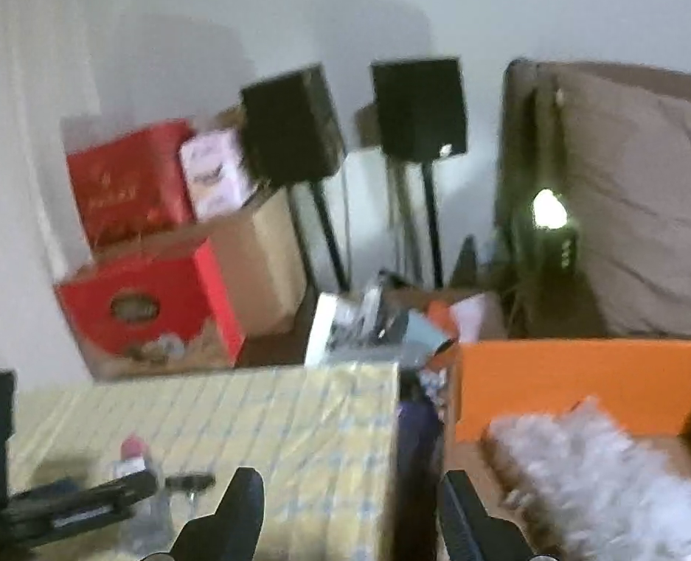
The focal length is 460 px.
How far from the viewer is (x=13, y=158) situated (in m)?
0.626

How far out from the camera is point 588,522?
20.4cm

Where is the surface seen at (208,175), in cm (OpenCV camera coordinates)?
(-26.1, -20.8, 83.4)

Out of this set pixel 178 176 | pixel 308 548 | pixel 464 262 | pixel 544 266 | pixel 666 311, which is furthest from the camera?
pixel 464 262

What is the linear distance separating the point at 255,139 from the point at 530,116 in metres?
0.611

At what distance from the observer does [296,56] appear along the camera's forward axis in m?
1.044

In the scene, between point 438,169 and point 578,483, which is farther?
point 438,169

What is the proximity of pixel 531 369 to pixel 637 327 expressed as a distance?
55.4cm

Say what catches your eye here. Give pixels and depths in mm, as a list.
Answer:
- bottle [133,453]: 359 mm
- table [288,431]: 394 mm
- white feather duster [598,497]: 213 mm
- orange box [583,380]: 311 mm

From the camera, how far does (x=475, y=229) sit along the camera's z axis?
114.5 cm

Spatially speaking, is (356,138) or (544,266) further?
(356,138)

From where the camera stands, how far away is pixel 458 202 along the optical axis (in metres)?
1.140

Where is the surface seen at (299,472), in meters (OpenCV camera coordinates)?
(-0.039, 0.155, 0.345)

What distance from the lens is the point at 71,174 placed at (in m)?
0.775

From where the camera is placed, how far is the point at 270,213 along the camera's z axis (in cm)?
88.4

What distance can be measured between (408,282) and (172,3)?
99.3cm

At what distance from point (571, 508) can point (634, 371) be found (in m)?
0.141

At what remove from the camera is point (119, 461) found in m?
0.360
